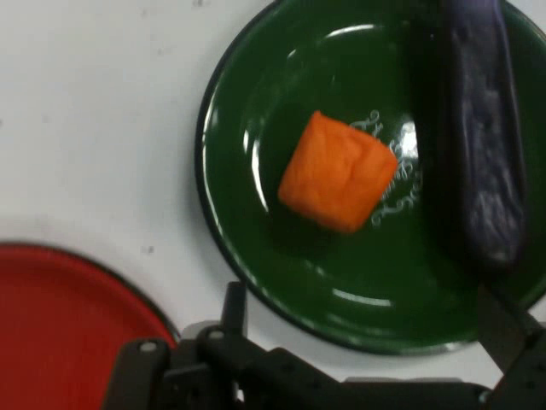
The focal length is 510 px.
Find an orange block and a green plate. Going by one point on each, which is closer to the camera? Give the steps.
Orange block: pixel (339, 171), depth ≈ 26.1 cm
Green plate: pixel (380, 289), depth ≈ 30.6 cm
Comparison: 26.1 < 30.6
Closer to the camera: orange block
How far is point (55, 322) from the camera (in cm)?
30.8
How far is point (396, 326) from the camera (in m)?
0.296
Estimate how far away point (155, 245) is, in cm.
31.7
